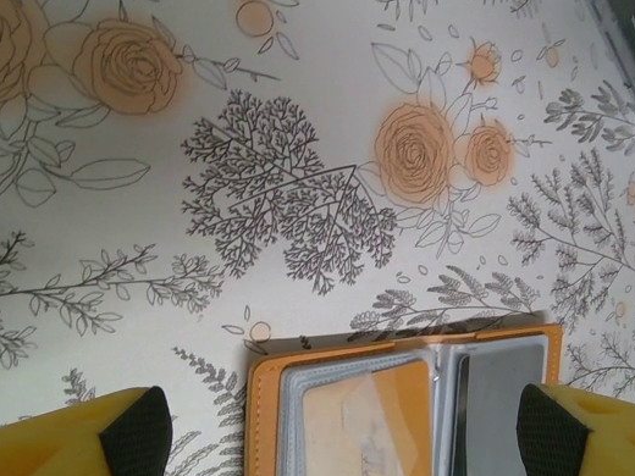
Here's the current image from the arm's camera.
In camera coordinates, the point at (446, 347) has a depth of 19.4 centimetres.
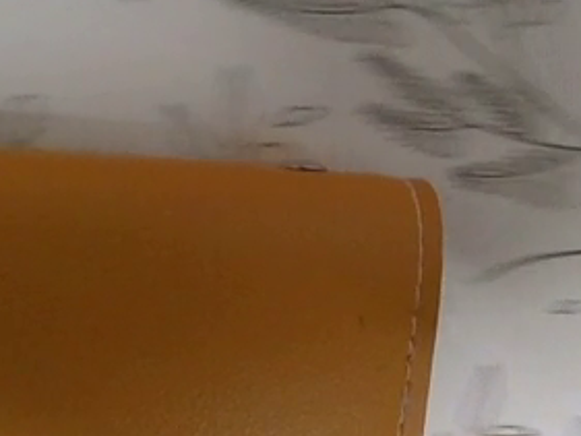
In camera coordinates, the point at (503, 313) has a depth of 11.9 centimetres.
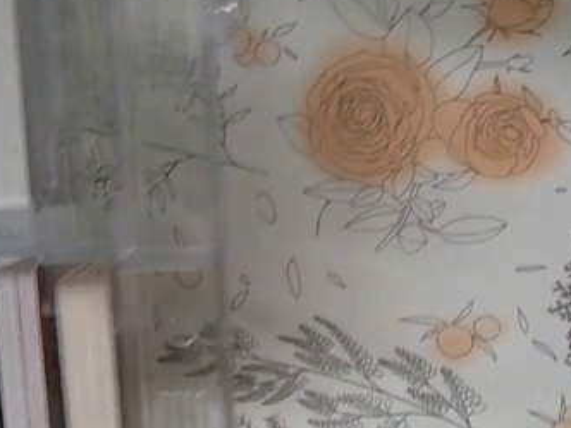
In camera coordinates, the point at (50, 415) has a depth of 14.7 centimetres.
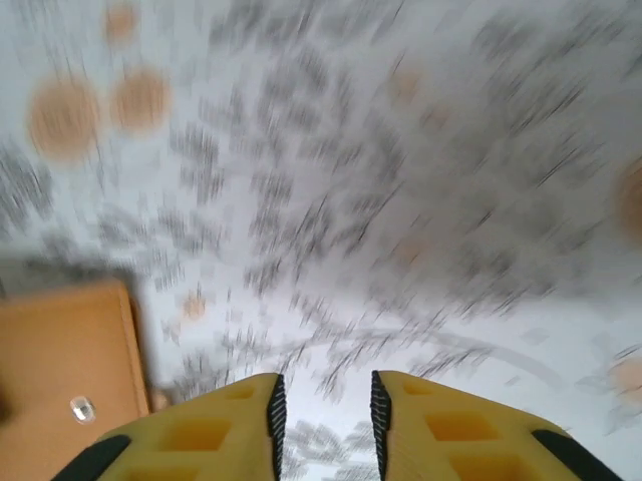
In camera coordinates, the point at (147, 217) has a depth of 18.0 centimetres.
